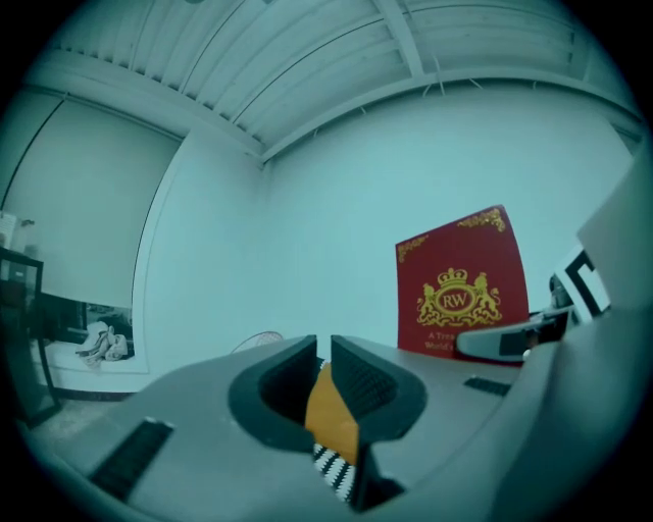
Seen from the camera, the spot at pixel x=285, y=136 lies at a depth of 137 centimeters.
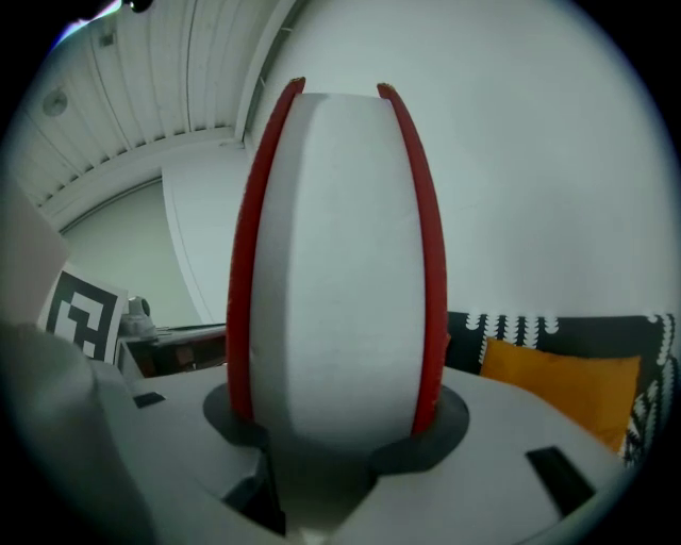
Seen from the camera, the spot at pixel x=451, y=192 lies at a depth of 42 centimeters.
